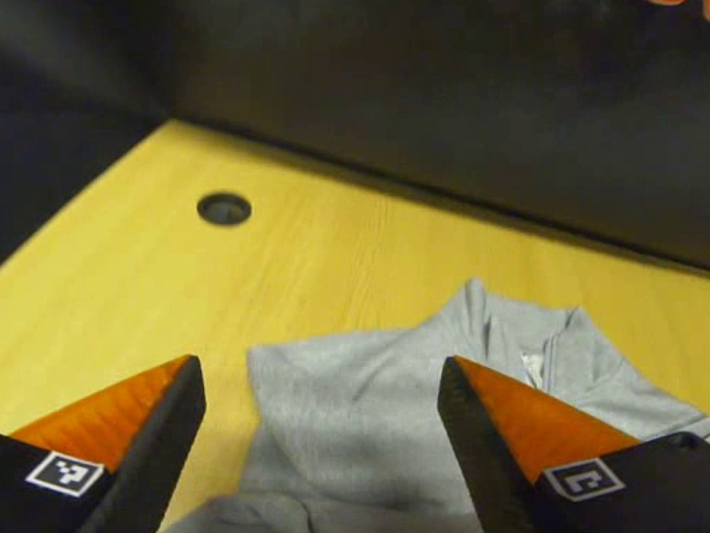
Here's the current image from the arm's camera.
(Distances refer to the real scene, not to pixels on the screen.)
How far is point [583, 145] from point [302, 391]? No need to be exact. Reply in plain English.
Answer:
The direct distance between point [583, 145] and point [302, 391] works out to 317 mm.
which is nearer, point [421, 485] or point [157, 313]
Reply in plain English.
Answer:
When point [421, 485] and point [157, 313] are compared by distance to the camera, the closer is point [421, 485].
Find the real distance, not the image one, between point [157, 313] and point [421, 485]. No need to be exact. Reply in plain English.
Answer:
distance from point [157, 313] to point [421, 485] is roughly 225 mm
